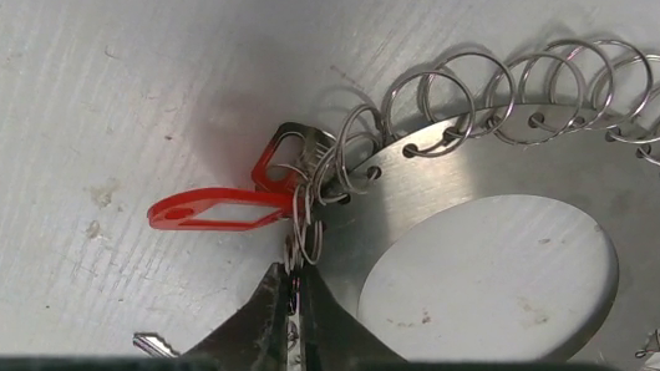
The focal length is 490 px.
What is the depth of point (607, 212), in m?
0.148
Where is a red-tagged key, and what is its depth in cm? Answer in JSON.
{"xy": [188, 209], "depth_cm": 13.6}
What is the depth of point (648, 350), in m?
0.179
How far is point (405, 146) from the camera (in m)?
0.134
